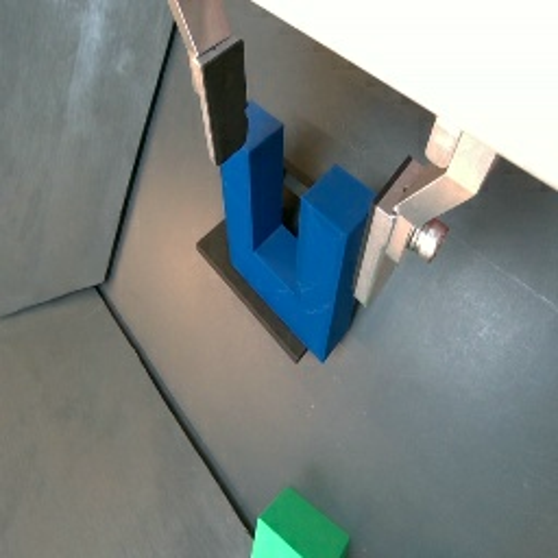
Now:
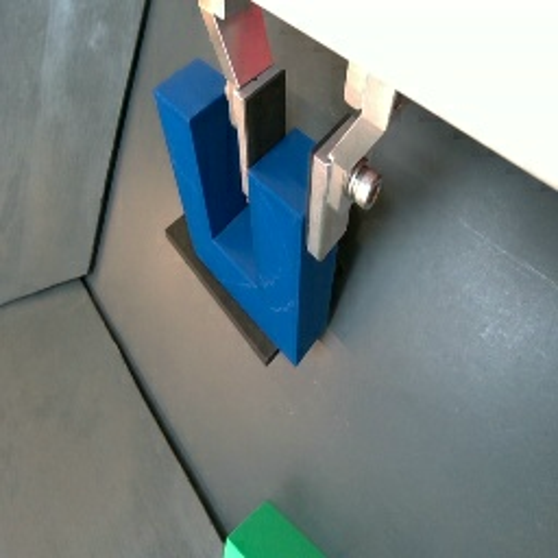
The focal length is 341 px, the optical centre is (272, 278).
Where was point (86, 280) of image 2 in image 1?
[100, 288]
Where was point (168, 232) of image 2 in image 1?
[200, 245]
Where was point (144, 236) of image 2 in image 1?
[165, 247]
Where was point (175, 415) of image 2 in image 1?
[195, 413]
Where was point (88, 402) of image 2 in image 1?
[109, 403]
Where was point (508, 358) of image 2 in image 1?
[501, 353]
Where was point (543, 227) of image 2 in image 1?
[527, 248]
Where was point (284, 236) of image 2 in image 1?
[331, 254]
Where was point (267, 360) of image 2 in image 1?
[297, 358]
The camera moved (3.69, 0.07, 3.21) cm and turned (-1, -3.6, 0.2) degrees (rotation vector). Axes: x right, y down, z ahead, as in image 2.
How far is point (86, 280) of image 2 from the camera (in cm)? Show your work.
Match in image 1: (100, 288)
Lens distortion: small
Corrected for the turn = (100, 288) rotated by (1, 3.6, -0.2) degrees = (126, 282)
Parallax in x = 126 - 86 = 40 px
Pixels from centre = 126 - 272 = -146 px
Depth = (focal length * move right - pixels from centre * move ahead) / parallax = (341 * 3.69 - (-146) * 3.21) / 40 = (1258.29 - (-468.66)) / 40 = 1726.95 / 40 = 43.2 cm
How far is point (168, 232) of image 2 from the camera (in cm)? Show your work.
Match in image 1: (200, 245)
Lens distortion: small, but non-square pixels can throw off triangulation
Depth by eye ~ 26.5 cm
